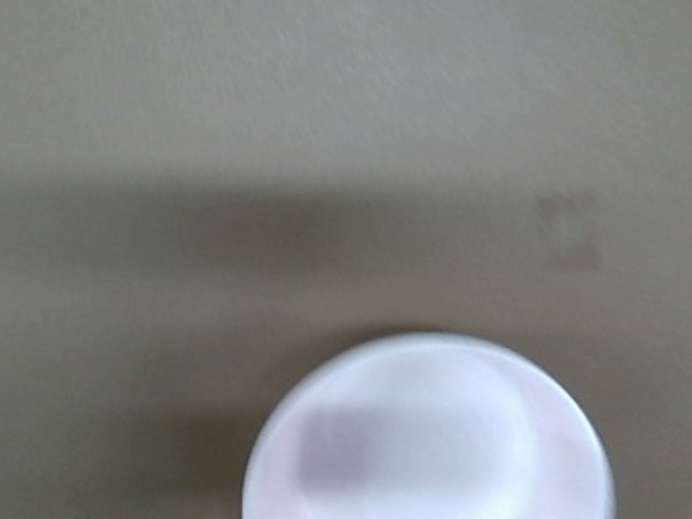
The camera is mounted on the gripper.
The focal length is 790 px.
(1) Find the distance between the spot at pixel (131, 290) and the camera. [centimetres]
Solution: 28.5 cm.
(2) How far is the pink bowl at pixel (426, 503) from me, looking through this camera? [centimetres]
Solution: 30.0 cm.
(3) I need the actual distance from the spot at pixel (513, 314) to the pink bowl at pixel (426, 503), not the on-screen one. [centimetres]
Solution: 8.1 cm.
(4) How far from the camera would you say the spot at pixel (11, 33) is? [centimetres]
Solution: 27.0 cm.
